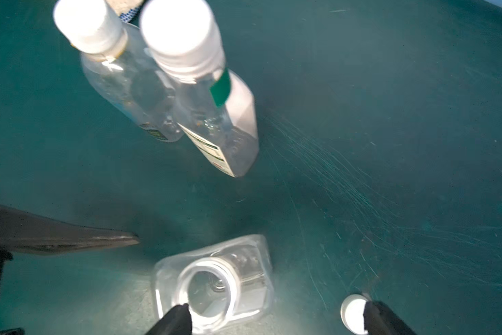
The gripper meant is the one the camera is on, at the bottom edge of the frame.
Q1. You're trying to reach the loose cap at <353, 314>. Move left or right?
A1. Right.

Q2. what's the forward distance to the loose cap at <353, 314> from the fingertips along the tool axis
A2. 12.5 cm.

